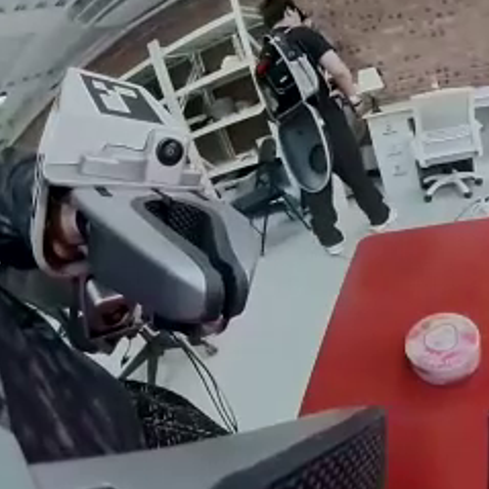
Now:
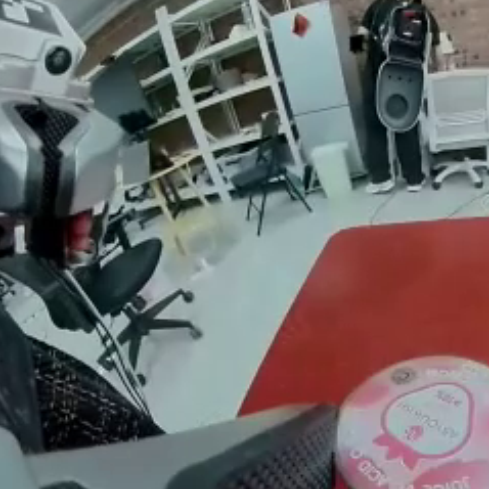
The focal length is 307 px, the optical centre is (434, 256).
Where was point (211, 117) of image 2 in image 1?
[207, 145]
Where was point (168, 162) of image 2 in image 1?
hidden
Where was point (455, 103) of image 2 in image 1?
[440, 120]
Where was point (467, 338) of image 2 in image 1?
[466, 296]
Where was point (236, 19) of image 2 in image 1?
[226, 50]
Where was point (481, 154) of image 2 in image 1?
[468, 166]
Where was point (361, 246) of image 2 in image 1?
[383, 254]
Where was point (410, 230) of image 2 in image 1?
[418, 233]
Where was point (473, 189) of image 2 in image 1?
[463, 199]
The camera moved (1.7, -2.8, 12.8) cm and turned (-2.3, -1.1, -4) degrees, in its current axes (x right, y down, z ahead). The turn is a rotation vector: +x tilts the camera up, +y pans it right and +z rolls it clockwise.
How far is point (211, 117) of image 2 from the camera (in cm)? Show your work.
In image 1: (207, 145)
Lens distortion: too large to triangulate
Depth ≈ 272.6 cm
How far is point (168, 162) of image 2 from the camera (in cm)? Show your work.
In image 1: hidden, so can't triangulate
Depth ≈ 154.3 cm
